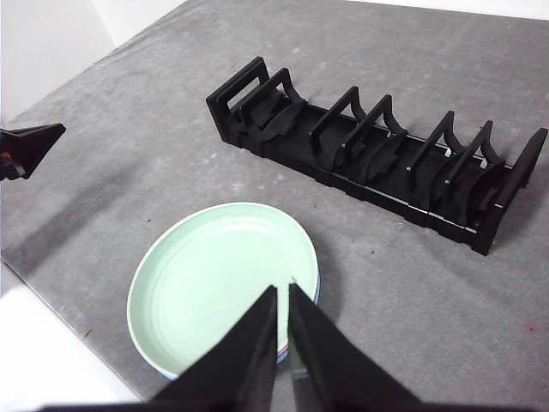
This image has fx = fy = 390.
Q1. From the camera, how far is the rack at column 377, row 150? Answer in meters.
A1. That's 0.49 m.

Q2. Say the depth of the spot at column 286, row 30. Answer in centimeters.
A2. It's about 79 cm away.

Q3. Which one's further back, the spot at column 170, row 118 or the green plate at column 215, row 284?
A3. I'd go with the spot at column 170, row 118.

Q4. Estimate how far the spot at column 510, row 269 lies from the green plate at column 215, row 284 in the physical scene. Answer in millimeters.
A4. About 303 mm apart.

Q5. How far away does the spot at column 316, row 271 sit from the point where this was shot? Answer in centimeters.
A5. Estimated at 39 cm.

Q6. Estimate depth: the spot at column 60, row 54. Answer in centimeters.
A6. It's roughly 146 cm from the lens.

